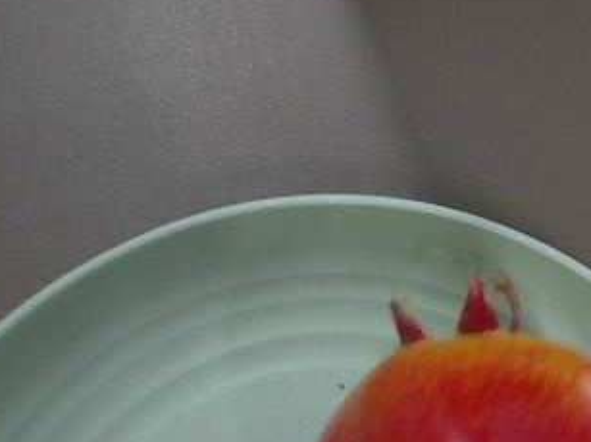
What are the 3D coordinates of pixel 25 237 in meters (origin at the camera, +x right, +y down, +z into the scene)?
(-0.072, 0.004, 0.248)

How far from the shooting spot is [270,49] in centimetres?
26.5

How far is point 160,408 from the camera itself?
23.2 centimetres

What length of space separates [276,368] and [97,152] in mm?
78

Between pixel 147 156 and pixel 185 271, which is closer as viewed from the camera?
pixel 185 271

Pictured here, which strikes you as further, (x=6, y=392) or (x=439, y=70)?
(x=439, y=70)

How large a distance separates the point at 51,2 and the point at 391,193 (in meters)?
0.115

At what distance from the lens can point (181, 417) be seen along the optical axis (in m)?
0.233

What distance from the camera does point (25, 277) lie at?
246 millimetres

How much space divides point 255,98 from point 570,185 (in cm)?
9.8

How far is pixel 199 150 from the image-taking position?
0.841 feet

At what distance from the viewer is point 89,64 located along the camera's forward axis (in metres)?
0.260

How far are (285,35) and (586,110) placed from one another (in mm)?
95

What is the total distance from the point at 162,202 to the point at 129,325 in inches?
1.57

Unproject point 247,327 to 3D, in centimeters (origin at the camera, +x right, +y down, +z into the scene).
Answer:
(-1.2, 2.7, 23.5)

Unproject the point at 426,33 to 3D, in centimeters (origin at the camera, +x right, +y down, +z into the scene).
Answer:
(4.0, -5.8, 26.9)

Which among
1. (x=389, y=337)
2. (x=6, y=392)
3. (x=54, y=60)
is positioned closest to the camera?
(x=6, y=392)

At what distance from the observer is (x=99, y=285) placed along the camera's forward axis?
22.0 centimetres

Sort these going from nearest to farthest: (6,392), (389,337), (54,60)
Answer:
(6,392), (389,337), (54,60)

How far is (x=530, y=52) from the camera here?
27.0cm

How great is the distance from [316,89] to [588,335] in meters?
0.104

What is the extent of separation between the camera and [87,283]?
0.219 m

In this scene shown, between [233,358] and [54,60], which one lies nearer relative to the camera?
[233,358]
